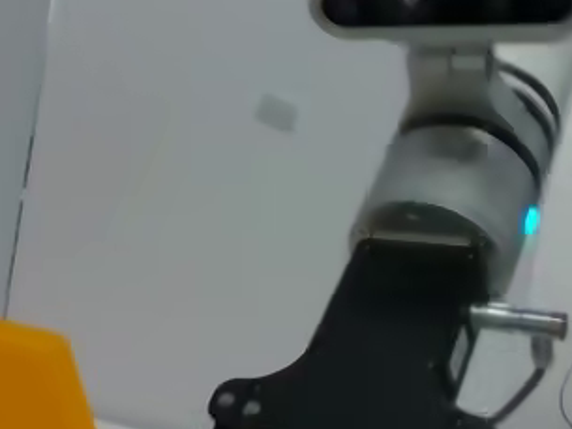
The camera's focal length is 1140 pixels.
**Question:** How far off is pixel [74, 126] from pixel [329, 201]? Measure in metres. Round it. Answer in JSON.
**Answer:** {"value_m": 0.21}

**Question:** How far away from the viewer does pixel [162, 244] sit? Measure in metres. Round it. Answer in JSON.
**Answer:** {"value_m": 0.90}

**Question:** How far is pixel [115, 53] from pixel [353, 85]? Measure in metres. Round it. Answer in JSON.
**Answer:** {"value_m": 0.19}

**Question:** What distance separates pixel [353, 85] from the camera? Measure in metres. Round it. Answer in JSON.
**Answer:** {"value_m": 0.86}

